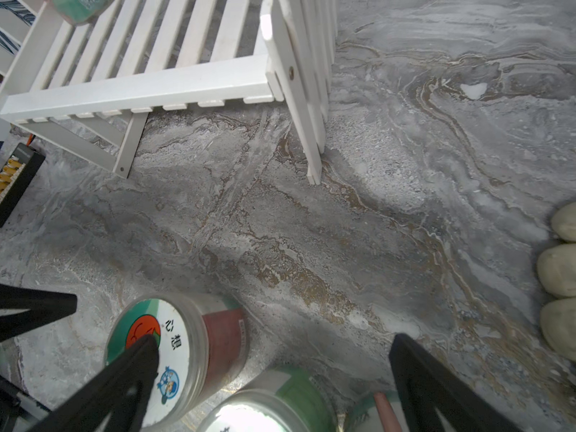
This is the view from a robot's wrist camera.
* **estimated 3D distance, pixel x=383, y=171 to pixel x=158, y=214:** 28.1 cm
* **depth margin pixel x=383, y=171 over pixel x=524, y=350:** 6.5 cm
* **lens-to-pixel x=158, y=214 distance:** 31.4 cm
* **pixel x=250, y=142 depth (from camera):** 30.9 cm
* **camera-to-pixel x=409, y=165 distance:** 25.0 cm
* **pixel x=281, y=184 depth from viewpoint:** 28.1 cm
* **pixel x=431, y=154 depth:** 24.7 cm
